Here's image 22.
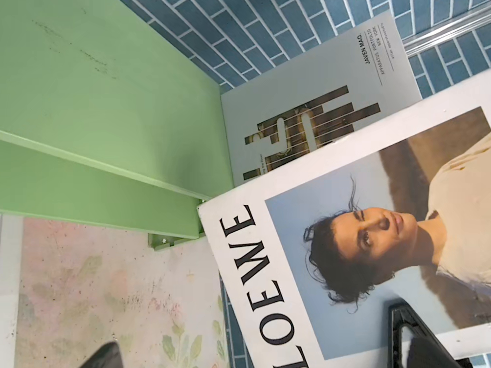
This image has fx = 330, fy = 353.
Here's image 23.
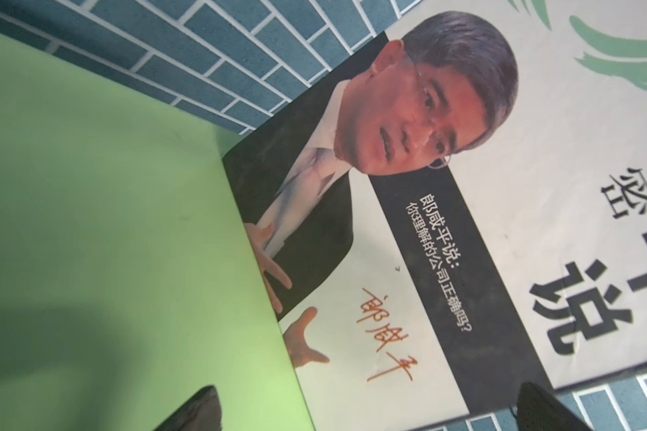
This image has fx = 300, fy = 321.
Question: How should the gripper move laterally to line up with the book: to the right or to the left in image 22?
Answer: Right.

